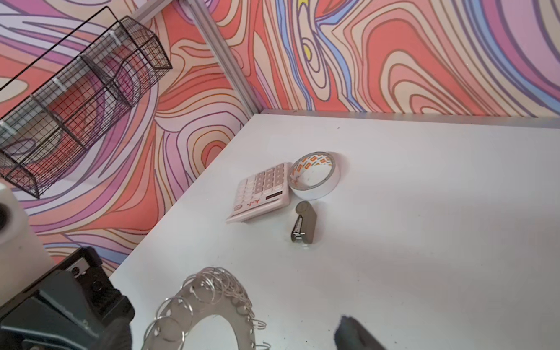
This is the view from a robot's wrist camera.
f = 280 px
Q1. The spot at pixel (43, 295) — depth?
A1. 15.7 cm

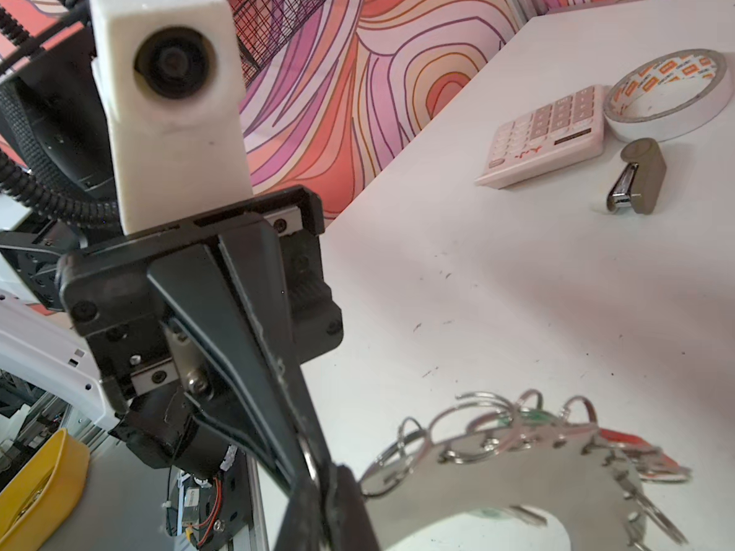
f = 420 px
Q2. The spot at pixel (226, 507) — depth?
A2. 43.8 cm

